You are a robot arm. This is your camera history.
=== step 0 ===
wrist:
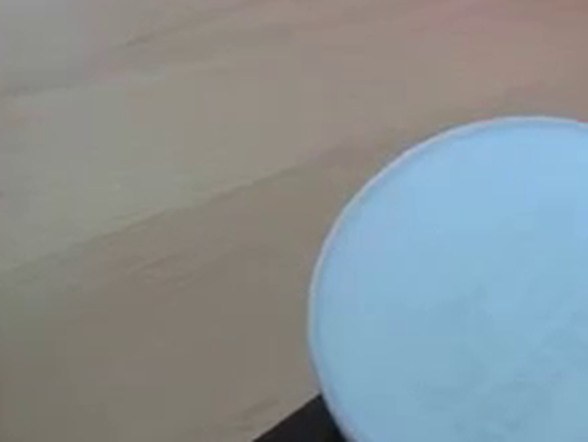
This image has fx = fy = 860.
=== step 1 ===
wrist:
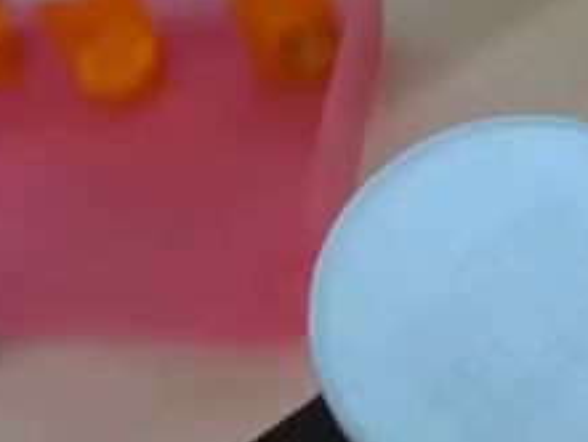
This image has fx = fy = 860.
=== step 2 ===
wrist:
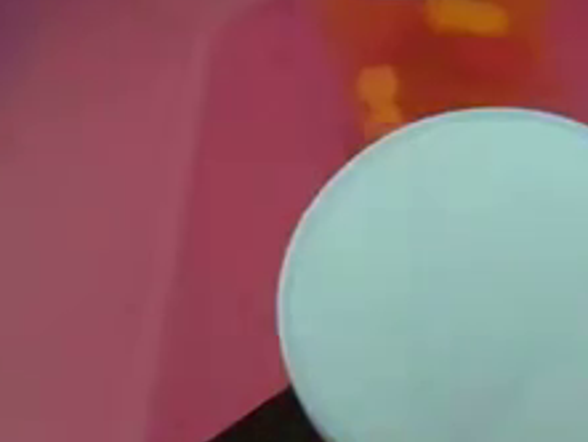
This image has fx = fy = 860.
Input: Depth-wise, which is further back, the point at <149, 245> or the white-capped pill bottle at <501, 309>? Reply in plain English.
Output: The point at <149, 245> is the farther one.
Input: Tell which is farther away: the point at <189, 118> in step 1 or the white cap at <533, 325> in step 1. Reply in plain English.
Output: The point at <189, 118> in step 1 is further.
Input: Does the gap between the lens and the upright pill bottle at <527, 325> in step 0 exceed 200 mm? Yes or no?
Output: no
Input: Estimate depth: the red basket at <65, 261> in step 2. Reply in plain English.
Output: Around 167 mm.
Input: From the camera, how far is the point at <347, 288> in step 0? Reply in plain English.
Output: About 84 mm.
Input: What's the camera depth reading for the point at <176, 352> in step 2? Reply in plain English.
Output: It's roughly 155 mm from the lens.
